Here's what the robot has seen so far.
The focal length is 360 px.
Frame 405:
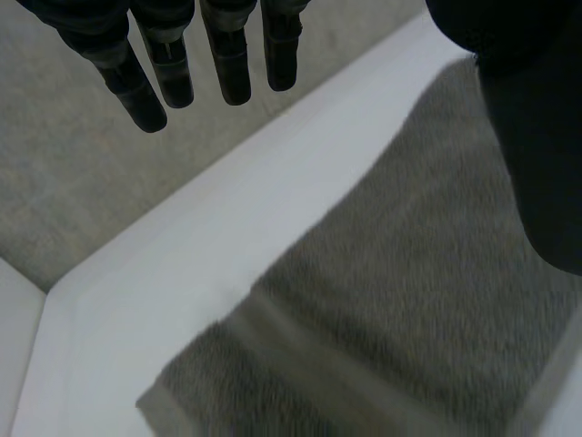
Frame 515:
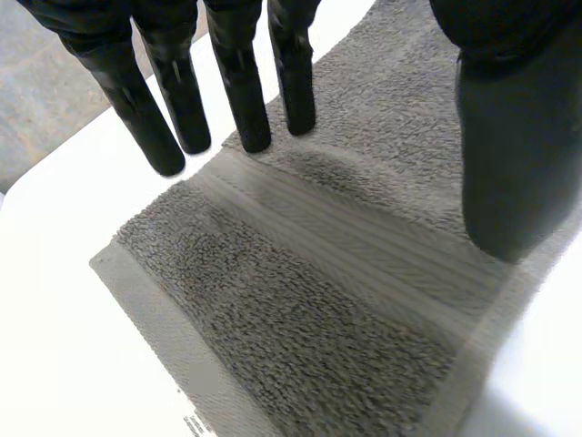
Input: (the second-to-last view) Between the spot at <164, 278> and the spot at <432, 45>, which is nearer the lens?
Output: The spot at <164, 278>.
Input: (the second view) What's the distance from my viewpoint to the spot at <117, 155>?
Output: 0.44 m.
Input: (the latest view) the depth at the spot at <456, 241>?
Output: 0.13 m.
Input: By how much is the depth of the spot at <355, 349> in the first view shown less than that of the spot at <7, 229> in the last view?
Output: 0.25 m.
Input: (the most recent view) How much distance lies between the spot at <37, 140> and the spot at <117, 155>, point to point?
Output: 0.27 m.
